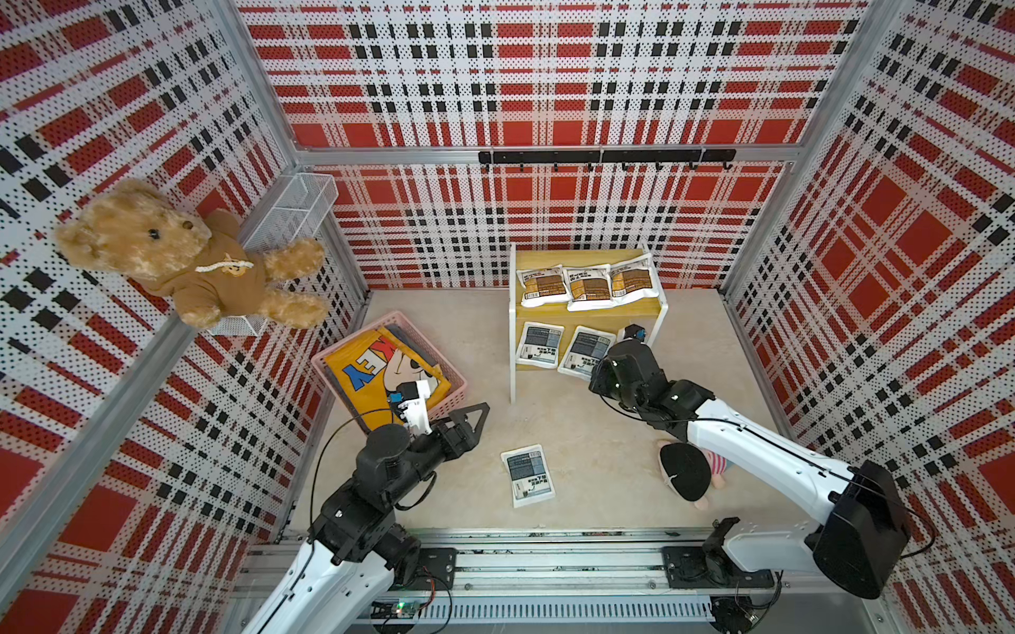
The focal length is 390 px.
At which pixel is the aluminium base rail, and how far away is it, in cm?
(660, 575), 74.7 cm
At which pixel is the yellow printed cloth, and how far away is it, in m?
(365, 371), 0.953 m
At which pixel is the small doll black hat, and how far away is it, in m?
(688, 473), 0.778 m
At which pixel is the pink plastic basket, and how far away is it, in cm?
(396, 322), 108.9 cm
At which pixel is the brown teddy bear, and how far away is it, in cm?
(208, 267), 55.6 cm
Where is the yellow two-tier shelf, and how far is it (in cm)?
(568, 303), 73.0 cm
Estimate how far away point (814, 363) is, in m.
0.913
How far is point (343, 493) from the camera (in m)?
0.532
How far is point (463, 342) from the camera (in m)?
1.109
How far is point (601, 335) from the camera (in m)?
0.868
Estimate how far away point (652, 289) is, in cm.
72.7
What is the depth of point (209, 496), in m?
0.679
